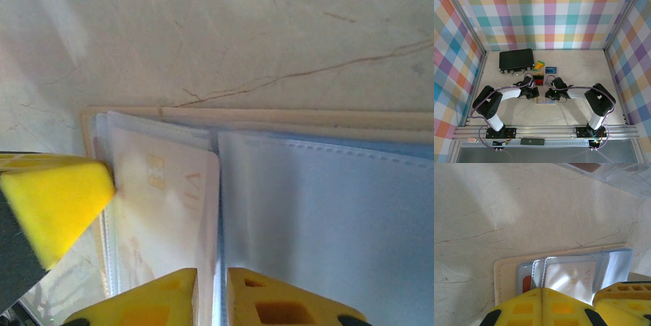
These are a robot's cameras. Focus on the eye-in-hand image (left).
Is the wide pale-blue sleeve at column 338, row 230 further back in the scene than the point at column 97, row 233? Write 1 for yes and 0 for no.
0
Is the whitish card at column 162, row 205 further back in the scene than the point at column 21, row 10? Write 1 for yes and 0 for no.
0
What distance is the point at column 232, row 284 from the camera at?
It's about 7.9 cm away.
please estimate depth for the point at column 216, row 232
I'd say 10.2 cm.
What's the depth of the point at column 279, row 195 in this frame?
I'd estimate 8.5 cm.
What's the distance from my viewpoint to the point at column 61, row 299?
Around 26.0 cm.
